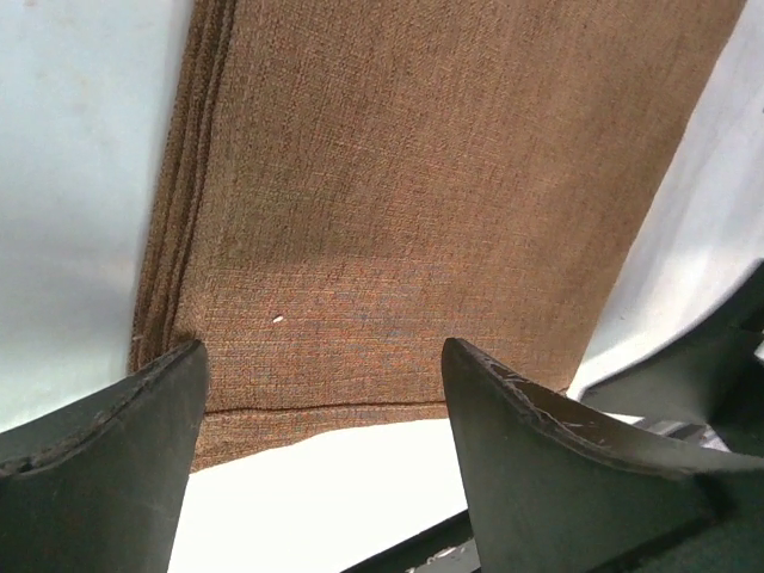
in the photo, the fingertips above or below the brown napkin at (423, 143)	below
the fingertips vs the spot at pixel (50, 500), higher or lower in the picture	higher
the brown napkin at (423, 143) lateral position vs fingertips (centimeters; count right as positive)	3.5
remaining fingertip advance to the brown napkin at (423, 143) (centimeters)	6.4
